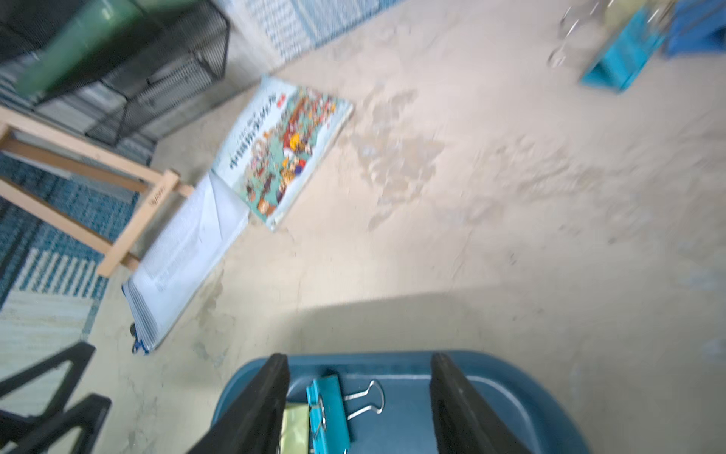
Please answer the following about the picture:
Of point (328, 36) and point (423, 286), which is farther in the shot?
point (328, 36)

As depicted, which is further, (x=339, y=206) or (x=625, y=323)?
(x=339, y=206)

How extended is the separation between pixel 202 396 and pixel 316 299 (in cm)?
18.4

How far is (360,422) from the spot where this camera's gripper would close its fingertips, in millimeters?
158

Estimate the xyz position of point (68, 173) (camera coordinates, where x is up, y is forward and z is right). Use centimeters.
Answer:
(10.0, 53.3, -60.9)

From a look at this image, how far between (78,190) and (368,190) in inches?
25.98

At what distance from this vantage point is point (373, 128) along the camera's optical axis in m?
0.33

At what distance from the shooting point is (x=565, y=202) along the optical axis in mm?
205

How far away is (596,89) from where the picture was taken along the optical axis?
0.22 meters

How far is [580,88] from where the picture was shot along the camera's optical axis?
0.23 meters

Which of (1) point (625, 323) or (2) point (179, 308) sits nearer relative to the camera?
(1) point (625, 323)

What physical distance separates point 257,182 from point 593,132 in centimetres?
39.7

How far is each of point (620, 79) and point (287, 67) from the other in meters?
0.47

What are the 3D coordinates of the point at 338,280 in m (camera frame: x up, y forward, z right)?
(-0.056, 0.274, -0.022)

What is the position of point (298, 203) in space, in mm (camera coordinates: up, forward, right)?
(27, 342, -80)

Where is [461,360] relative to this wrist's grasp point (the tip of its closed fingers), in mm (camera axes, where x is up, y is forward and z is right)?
(-29, 65, 64)

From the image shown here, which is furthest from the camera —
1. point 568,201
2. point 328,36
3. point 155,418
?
point 328,36

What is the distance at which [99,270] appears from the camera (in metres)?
0.41

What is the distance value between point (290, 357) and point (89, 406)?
125 millimetres

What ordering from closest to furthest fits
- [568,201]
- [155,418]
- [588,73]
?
[568,201] < [588,73] < [155,418]

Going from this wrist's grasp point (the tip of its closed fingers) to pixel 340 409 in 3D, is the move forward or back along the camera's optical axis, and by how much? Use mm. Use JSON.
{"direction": "forward", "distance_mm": 120}

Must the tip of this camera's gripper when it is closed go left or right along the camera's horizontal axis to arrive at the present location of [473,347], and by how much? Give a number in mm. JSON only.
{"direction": "right", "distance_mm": 90}

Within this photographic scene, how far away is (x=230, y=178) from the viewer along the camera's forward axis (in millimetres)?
431

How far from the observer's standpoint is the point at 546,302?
0.619 ft

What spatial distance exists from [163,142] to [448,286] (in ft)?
2.42

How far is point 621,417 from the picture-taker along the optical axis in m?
0.15

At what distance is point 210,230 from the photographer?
1.329 ft
